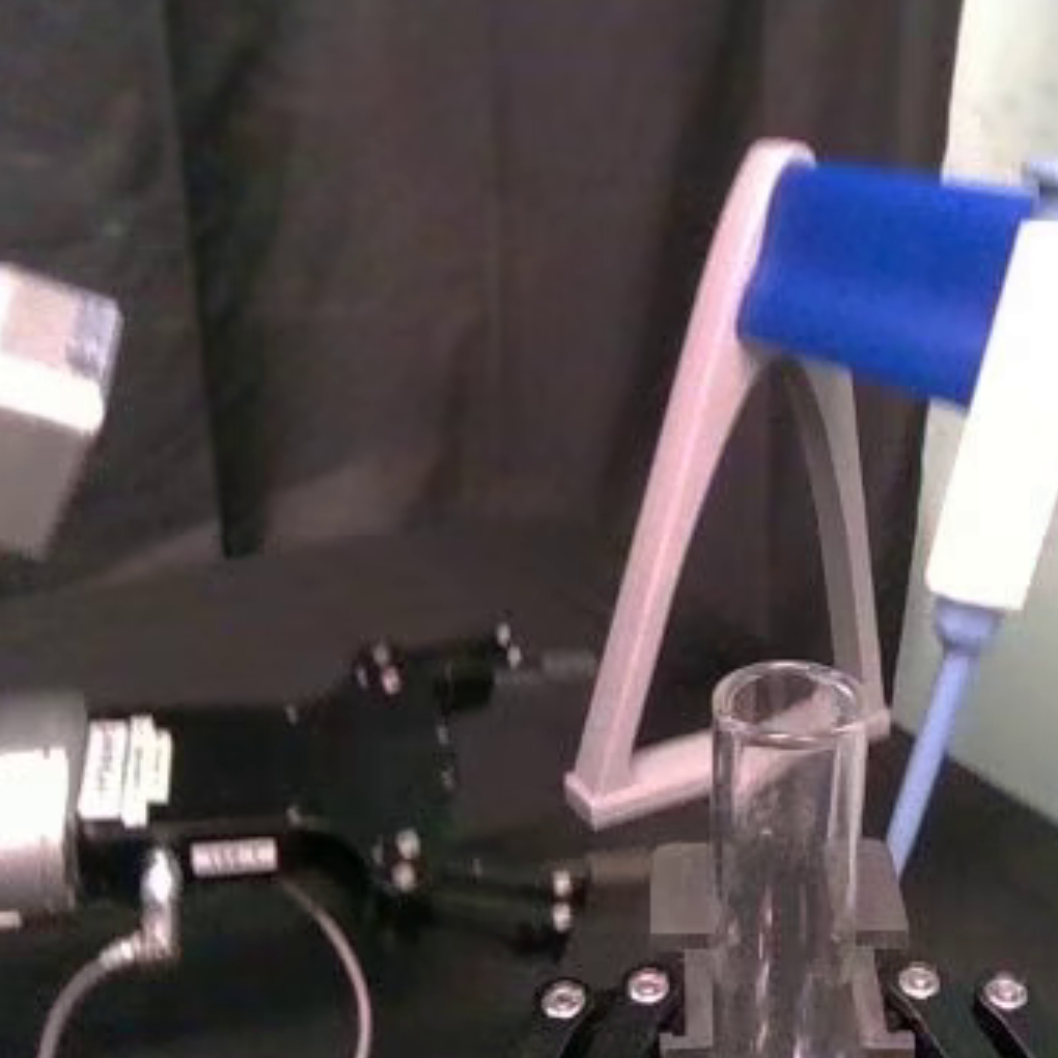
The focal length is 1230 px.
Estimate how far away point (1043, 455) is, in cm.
32.9
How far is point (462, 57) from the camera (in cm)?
72.9
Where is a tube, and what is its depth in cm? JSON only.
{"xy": [788, 717], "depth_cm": 14.2}
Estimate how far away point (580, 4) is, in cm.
75.0
